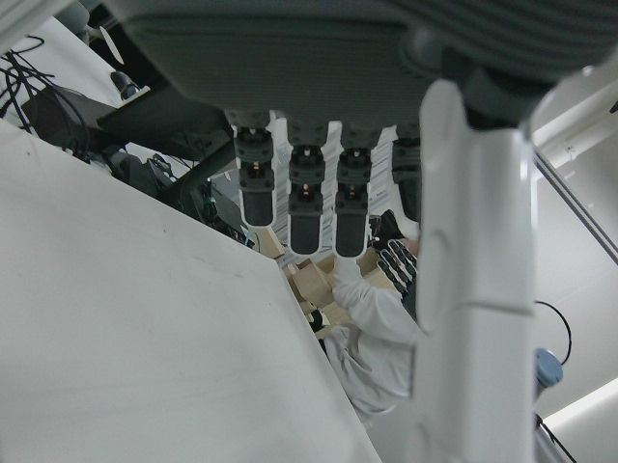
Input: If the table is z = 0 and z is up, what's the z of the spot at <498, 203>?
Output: 34.8 centimetres
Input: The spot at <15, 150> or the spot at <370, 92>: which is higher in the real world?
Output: The spot at <370, 92>
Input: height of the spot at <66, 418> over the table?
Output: 0.0 centimetres
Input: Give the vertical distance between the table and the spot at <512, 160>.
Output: 35.4 centimetres
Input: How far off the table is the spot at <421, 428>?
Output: 32.0 centimetres
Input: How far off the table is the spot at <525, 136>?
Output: 35.8 centimetres
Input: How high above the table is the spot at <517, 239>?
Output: 34.8 centimetres
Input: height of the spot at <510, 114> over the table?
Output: 35.7 centimetres
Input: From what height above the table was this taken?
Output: 32.9 centimetres
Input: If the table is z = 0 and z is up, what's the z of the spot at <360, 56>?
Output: 34.4 centimetres
